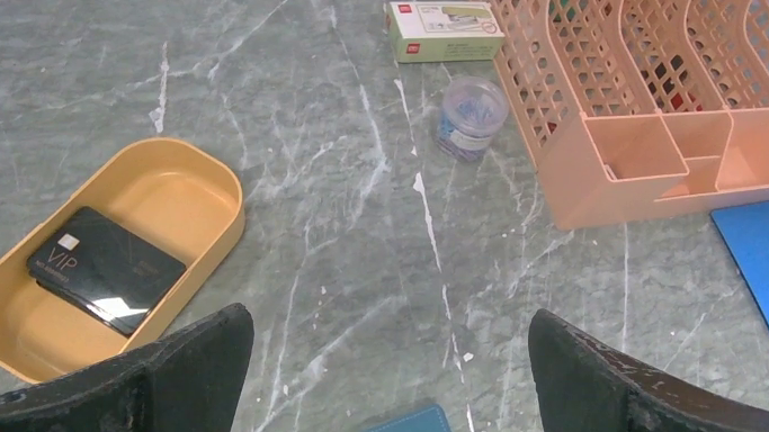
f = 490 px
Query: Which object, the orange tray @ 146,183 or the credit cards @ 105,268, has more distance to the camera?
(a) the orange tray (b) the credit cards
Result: a
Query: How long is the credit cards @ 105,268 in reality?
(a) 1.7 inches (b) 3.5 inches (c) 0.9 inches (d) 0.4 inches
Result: b
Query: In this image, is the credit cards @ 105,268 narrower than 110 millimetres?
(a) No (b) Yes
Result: b
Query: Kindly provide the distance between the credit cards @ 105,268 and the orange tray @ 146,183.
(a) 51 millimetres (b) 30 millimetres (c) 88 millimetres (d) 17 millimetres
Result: c
